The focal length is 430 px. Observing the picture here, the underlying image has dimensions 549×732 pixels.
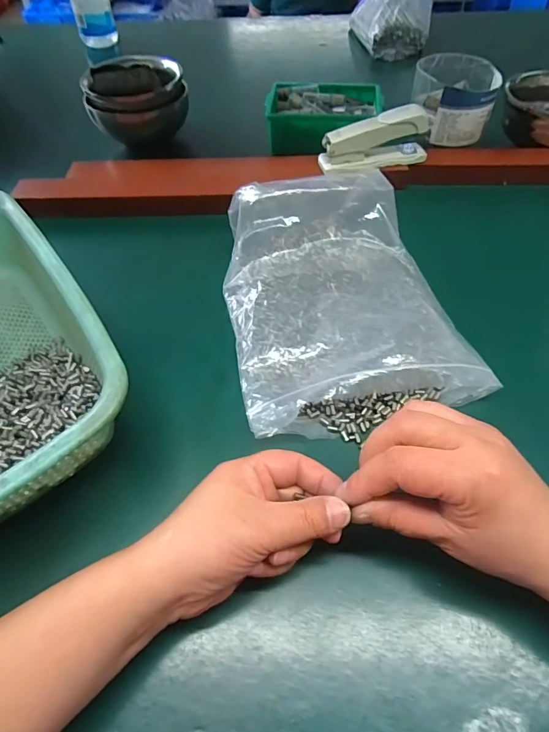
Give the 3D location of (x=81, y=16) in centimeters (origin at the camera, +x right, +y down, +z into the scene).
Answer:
(-34.9, -63.0, 78.0)

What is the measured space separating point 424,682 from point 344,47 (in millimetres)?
950

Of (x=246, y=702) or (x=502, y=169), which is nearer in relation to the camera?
(x=246, y=702)

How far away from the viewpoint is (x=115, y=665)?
0.214 metres

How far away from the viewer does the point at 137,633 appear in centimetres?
21.4

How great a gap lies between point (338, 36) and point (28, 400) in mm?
896

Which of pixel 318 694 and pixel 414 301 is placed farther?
pixel 414 301

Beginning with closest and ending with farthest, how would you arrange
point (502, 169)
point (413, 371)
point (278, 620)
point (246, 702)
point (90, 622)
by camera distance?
point (90, 622) → point (246, 702) → point (278, 620) → point (413, 371) → point (502, 169)

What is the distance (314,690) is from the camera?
229mm

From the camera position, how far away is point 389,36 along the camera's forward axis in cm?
75.8

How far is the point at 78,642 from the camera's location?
0.195 metres

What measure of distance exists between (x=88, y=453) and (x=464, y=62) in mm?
617

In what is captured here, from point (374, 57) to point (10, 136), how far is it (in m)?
0.726

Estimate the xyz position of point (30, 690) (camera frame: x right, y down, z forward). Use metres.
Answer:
(-0.107, 0.142, 0.190)

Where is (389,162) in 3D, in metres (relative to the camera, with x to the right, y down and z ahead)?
(0.136, -0.239, 0.508)

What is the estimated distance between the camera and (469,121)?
1.666 ft

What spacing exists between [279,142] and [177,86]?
153 mm

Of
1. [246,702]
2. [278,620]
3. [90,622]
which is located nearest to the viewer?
[90,622]

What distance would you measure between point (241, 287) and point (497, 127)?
0.418m

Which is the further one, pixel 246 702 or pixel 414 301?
pixel 414 301

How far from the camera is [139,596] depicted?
0.206 metres

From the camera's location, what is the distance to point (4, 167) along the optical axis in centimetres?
87.7

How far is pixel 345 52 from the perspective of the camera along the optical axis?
79.6 centimetres
